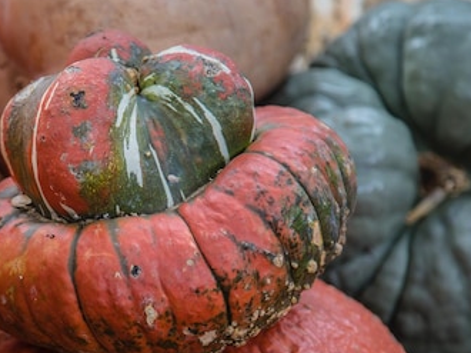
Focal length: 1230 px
### Distance of the pumpkin stem from the lens?
0.885 meters.

### Compute the depth of the turban squash located at (149, 223) in camera coordinates.
0.604 meters.

